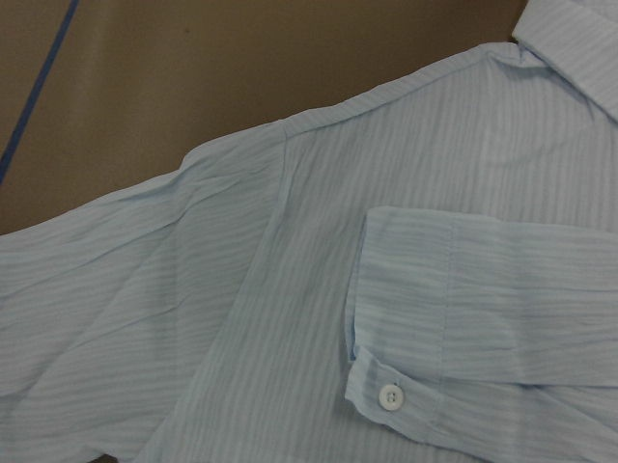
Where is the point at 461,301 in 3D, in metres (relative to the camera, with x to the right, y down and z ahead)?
(0.080, 0.038, 0.236)

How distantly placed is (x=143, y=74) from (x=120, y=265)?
0.152 m

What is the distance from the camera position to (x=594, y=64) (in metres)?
0.261

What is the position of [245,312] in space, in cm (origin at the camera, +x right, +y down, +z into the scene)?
(-3.7, 4.8, 26.0)

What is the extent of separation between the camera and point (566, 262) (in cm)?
23.1

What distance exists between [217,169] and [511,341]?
7.96 inches

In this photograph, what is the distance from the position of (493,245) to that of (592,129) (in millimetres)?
89

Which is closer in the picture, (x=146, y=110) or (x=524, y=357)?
(x=524, y=357)

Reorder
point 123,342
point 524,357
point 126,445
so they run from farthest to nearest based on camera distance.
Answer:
point 123,342
point 126,445
point 524,357

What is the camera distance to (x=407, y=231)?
0.836ft

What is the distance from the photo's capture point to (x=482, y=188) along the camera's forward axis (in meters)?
0.254

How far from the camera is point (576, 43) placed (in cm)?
26.6

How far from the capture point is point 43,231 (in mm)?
311

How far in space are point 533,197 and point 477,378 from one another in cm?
10.4

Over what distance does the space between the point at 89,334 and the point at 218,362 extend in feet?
0.292

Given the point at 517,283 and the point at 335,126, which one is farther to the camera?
the point at 335,126

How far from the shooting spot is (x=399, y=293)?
0.244 metres

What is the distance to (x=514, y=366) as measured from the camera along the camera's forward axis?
0.720 feet

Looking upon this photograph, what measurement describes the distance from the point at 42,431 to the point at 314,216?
20.4 cm

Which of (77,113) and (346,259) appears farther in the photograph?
(77,113)

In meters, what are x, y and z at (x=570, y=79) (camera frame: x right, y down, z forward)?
(0.153, -0.089, 0.262)

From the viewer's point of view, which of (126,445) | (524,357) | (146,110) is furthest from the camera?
(146,110)

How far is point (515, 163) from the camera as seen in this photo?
25.5 centimetres
